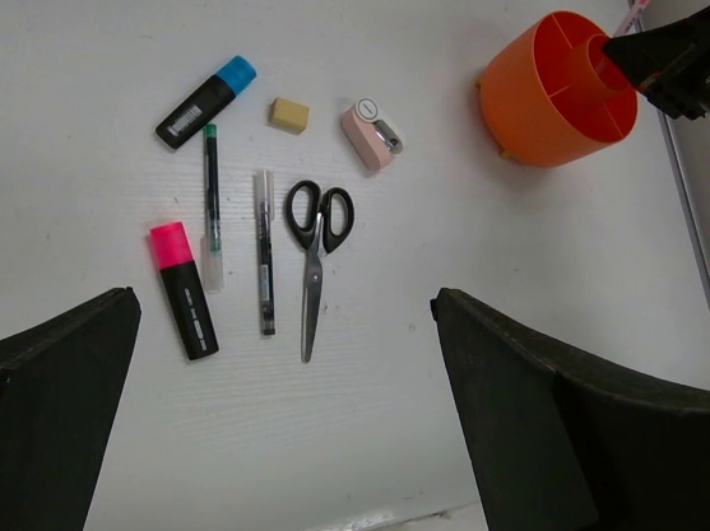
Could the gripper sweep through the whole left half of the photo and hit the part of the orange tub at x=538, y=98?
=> No
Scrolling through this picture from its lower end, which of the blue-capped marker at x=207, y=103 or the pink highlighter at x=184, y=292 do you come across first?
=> The pink highlighter
